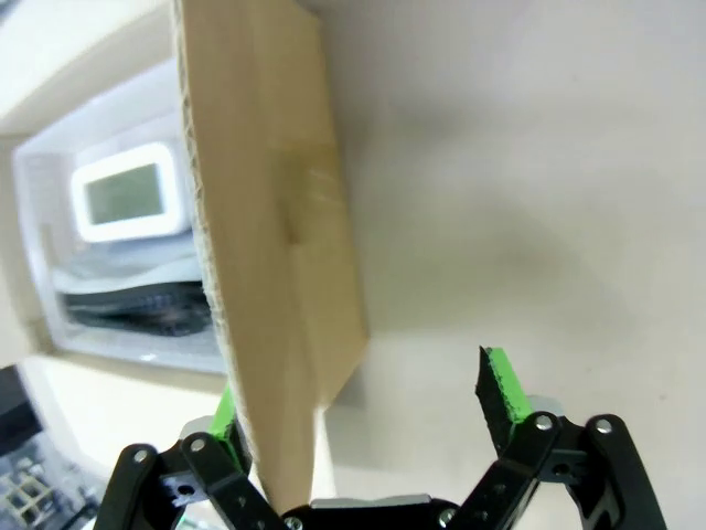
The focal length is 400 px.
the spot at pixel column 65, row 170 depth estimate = 14.8 in.
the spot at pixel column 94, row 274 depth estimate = 10.9 in.
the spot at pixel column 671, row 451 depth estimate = 10.0 in.
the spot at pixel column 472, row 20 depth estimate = 9.1 in.
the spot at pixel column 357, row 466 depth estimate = 14.3 in.
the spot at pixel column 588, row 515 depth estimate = 3.2 in.
